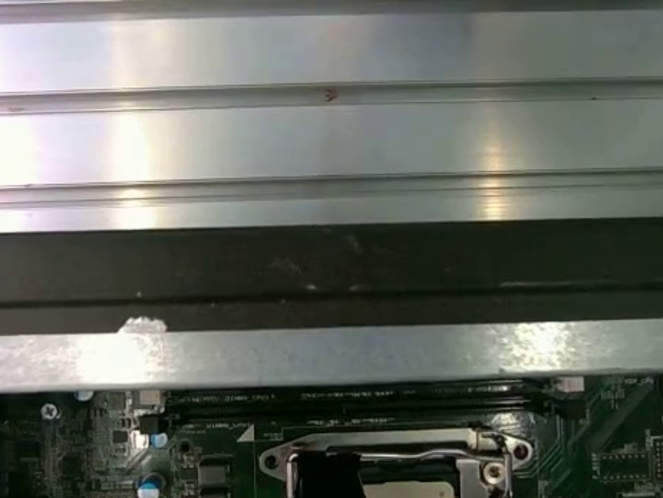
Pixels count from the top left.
What is the distance between the camera and the cover seen at (403, 459)?
(a) 21.0 cm (b) 13.3 cm (c) 52.4 cm (d) 33.2 cm
a
Which lies at a shorter distance from the camera: pixel (238, 382) or pixel (580, 147)?
(a) pixel (580, 147) (b) pixel (238, 382)
b
What depth does the camera see pixel (89, 363) at?
(a) 2.9 cm (b) 6.4 cm
b
Measure how far the cover seen at (403, 459) and pixel (383, 482) are from each other.
1.1 cm
How do pixel (383, 482) and pixel (271, 137) compare, which is closer to the camera?
(a) pixel (271, 137) (b) pixel (383, 482)
b
How far into the scene is pixel (500, 94), counting from the camera?
(a) 41.8 cm (b) 25.6 cm
b
